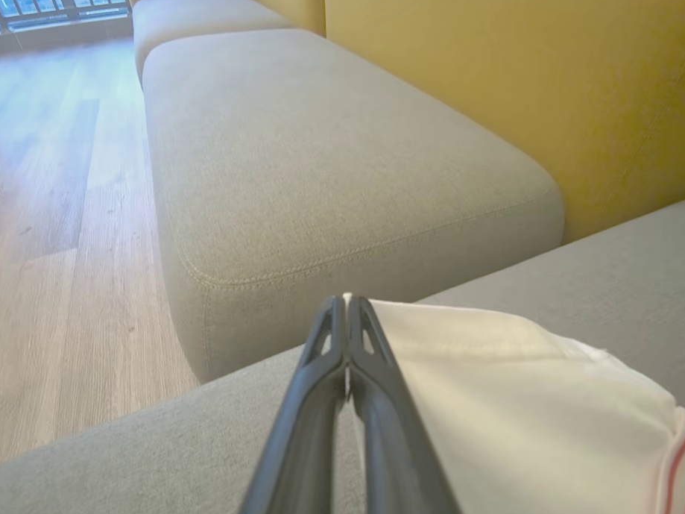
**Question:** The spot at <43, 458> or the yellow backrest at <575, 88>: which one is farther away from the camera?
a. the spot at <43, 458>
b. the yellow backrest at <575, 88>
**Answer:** b

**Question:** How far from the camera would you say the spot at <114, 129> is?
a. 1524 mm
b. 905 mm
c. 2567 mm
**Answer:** a

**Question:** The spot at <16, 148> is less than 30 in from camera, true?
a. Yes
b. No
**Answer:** b

